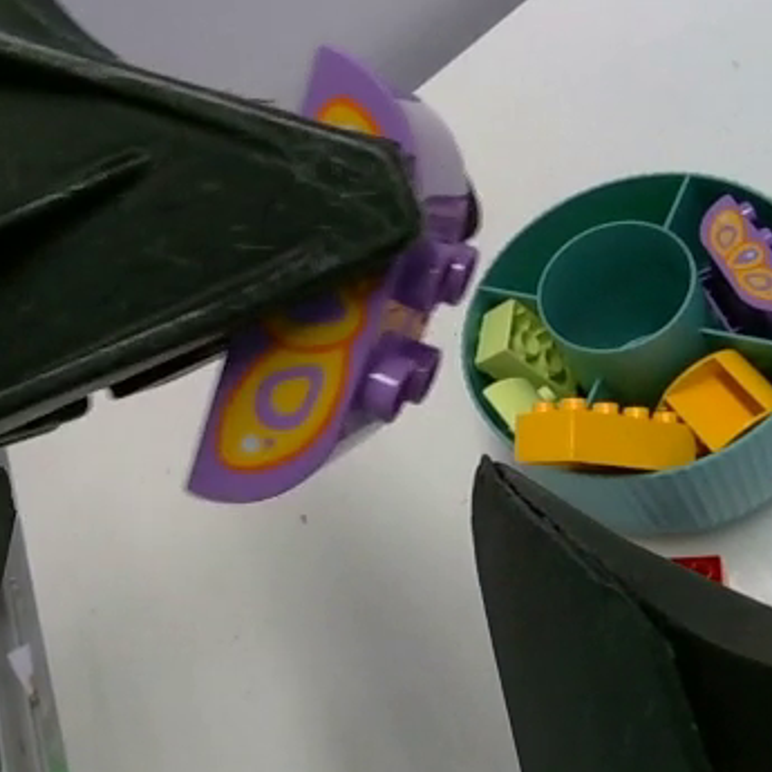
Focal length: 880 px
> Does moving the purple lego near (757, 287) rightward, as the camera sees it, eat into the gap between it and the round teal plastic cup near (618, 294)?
no
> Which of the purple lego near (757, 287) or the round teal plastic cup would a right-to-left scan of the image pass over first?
the purple lego
